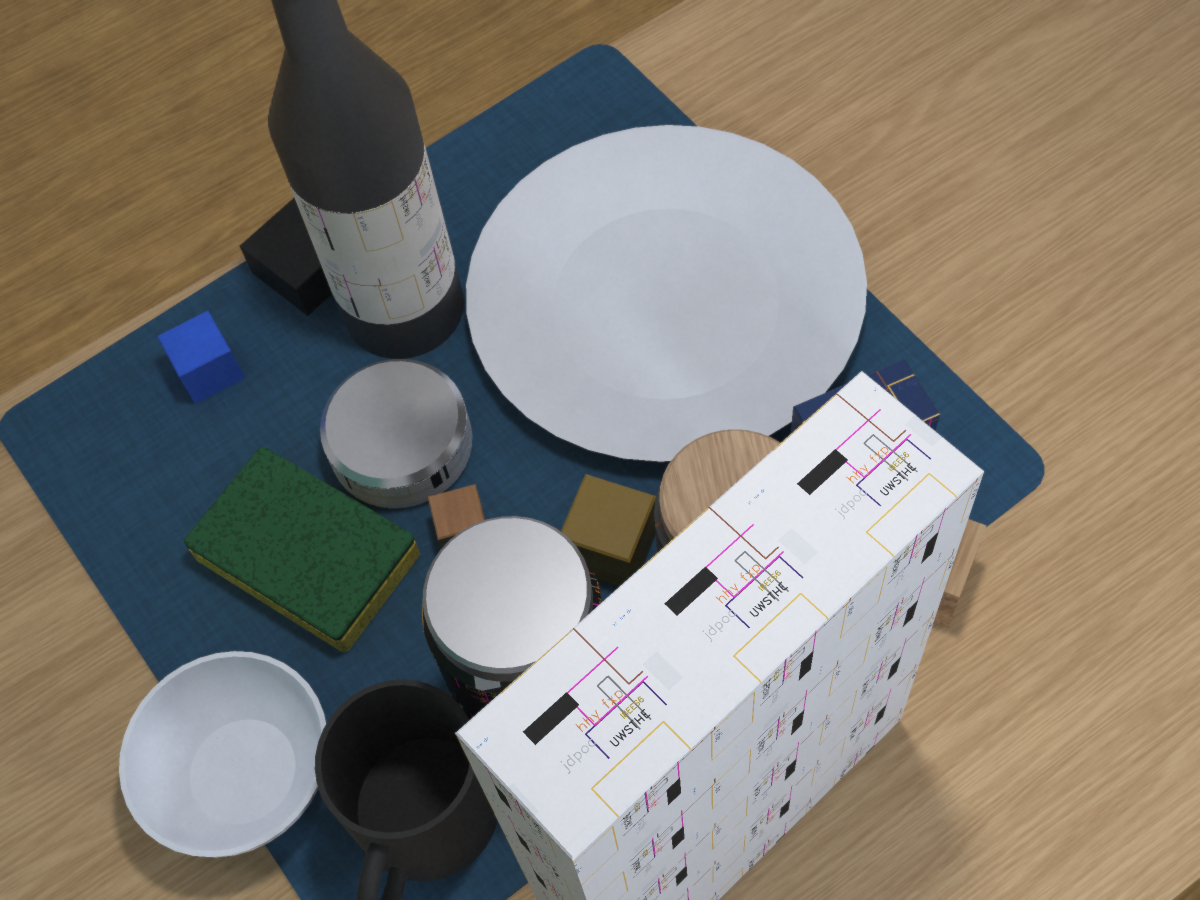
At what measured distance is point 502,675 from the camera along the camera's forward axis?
70.5cm

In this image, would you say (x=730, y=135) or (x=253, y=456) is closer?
(x=253, y=456)

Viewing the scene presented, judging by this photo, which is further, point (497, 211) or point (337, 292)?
point (497, 211)

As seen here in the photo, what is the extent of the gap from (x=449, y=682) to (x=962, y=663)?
0.286 m

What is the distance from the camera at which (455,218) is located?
39.51 inches

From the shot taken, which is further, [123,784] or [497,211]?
[497,211]

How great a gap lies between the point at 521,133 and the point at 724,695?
22.95 inches

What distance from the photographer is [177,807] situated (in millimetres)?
823

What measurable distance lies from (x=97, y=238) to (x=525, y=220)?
117.4 cm

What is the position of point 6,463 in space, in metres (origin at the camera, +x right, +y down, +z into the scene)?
(-0.359, 0.008, 0.943)

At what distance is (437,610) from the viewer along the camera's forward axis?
2.351ft

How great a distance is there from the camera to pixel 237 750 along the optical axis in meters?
0.844

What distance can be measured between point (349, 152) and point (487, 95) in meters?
1.303

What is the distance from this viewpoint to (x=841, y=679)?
0.640 meters

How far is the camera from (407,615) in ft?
2.881

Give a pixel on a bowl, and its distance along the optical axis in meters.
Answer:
[222, 754], 0.843 meters

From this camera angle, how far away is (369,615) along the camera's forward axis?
0.870 metres

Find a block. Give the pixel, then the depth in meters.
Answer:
(201, 357), 0.927 meters

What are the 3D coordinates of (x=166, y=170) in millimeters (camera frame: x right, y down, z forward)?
(-563, -363, 2029)
